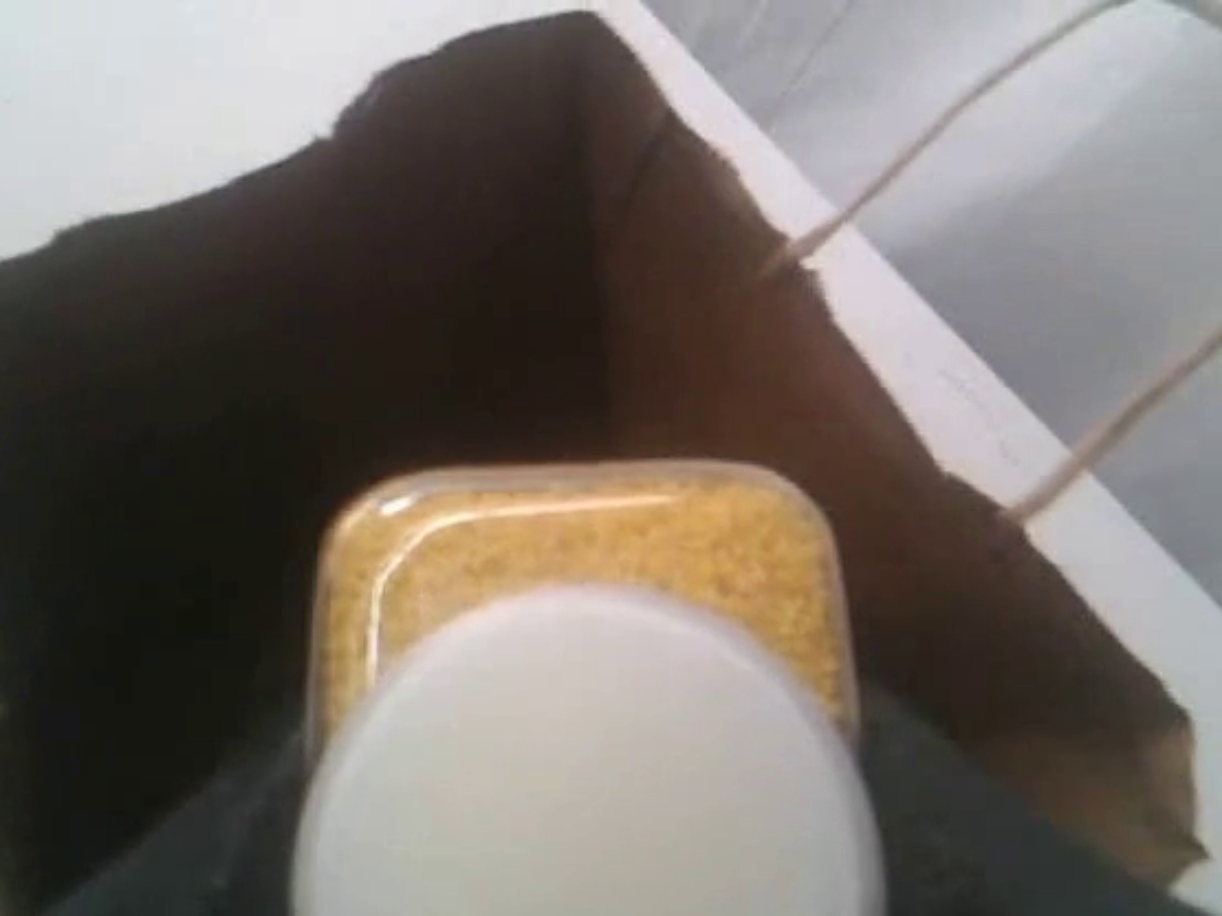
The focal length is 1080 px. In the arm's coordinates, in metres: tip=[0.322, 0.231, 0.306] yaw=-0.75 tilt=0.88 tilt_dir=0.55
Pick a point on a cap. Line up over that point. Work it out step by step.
Cap: at (586, 826)
Going straight down, the gripper lands at: (575, 787)
Offset right in the image ≈ -0.015 m
Offset up in the image ≈ -0.013 m
Image right, in the arm's axes = (cos(yaw), sin(yaw)) = (cos(-0.75), sin(-0.75)) = (0.732, -0.682)
Image up, in the arm's axes = (-sin(yaw), cos(yaw)) = (0.682, 0.732)
Move = offset right × image right + offset up × image up = -0.015 × (0.732, -0.682) + (-0.013) × (0.682, 0.732) = (-0.020, 0.001) m
New position = tip + move = (0.322, 0.231) + (-0.020, 0.001) = (0.302, 0.232) m
Length of the move = √((-0.020)² + 0.001²) = 0.02002 m
Lined up before moving (within 0.02 m)? 0.02002 ≥ 0.02, so no
